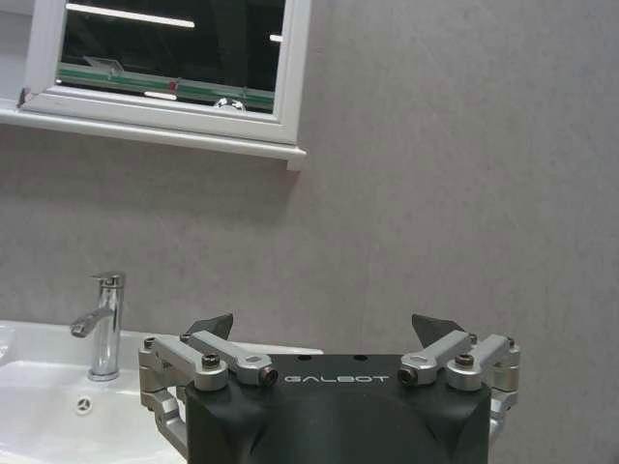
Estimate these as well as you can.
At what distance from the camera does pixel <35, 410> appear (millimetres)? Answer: 608
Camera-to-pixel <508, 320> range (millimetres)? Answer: 810
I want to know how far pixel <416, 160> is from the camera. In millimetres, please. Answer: 810
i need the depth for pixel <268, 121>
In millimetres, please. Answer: 678
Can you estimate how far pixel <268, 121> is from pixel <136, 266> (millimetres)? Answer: 389
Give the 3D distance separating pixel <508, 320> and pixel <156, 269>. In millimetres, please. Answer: 751
